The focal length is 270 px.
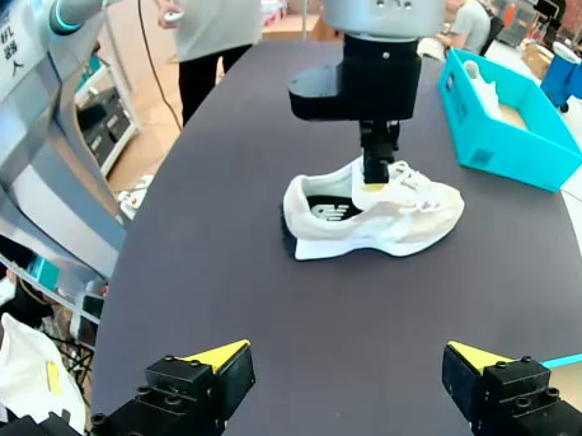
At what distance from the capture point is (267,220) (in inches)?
17.46

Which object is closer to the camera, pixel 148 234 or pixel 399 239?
pixel 399 239

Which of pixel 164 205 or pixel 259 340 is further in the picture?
pixel 164 205

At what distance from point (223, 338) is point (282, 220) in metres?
0.208

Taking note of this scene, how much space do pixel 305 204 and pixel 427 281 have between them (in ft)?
0.720

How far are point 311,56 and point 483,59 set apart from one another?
1.746 ft

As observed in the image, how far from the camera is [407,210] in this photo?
327 mm

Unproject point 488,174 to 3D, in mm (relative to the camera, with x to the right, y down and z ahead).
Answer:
(416, -108, 459)

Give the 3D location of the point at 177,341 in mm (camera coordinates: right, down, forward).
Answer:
(-182, 176, 351)

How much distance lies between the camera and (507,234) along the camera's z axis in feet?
1.246

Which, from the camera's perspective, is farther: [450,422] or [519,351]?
[519,351]

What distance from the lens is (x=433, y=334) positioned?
0.313 meters

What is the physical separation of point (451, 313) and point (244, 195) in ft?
1.301

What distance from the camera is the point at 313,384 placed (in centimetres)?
30.3

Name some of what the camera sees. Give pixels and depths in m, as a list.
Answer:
- shoe (370, 210): 0.313 m

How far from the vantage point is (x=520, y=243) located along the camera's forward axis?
1.202 ft

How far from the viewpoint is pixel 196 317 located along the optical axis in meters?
0.369

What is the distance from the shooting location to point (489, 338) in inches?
11.48
